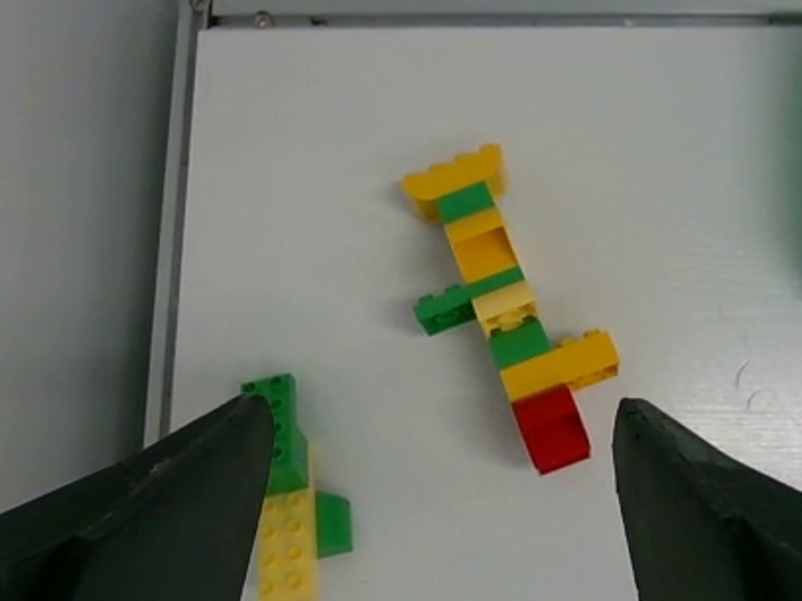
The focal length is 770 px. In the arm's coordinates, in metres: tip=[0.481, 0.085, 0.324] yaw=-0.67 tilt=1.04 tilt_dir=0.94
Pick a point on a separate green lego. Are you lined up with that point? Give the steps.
Separate green lego: at (517, 345)
Where the gripper would land if it went straight down: (496, 433)
Offset right in the picture ≈ 0.013 m
Offset up in the picture ≈ 0.048 m
Picture right, in the arm's axes = (cos(yaw), sin(yaw)) = (cos(-0.67), sin(-0.67)) = (0.784, -0.621)
Picture up, in the arm's axes = (-sin(yaw), cos(yaw)) = (0.621, 0.784)
Move = offset right × picture right + offset up × picture up = 0.013 × (0.784, -0.621) + 0.048 × (0.621, 0.784) = (0.040, 0.030) m
Goal = tip + move = (0.481, 0.085) + (0.040, 0.030) = (0.521, 0.115) m
Distance to move = √(0.040² + 0.030²) = 0.050 m
Lined up (within 0.02 m)? 0.050 ≥ 0.02, so no
